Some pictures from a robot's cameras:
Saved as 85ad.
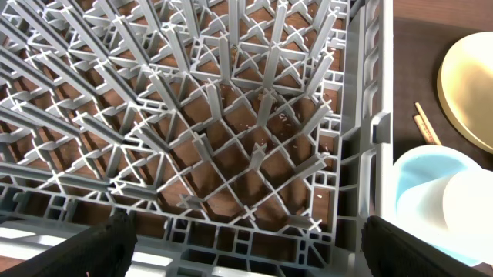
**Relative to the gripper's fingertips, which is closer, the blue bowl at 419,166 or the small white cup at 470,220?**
small white cup

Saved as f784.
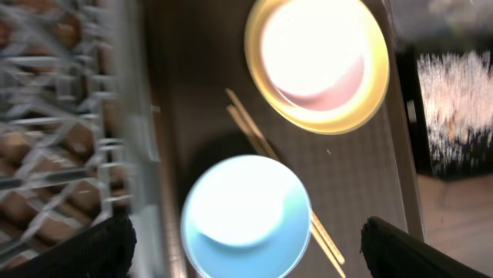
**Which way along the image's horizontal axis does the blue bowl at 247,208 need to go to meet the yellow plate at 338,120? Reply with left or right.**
right

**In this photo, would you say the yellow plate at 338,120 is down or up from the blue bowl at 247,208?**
up

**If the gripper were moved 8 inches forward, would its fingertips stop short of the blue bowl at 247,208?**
no

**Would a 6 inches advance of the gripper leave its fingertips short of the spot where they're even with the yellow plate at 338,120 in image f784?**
yes

